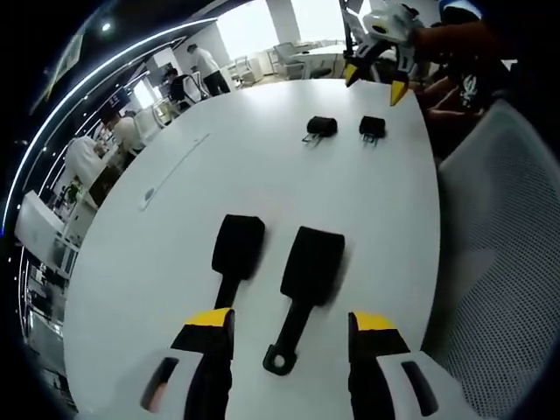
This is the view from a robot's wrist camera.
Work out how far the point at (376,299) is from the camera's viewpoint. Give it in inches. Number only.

6.4

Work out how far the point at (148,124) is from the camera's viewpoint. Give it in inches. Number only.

65.5

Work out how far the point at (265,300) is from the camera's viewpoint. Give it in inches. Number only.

7.6

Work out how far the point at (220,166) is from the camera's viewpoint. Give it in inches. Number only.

13.8

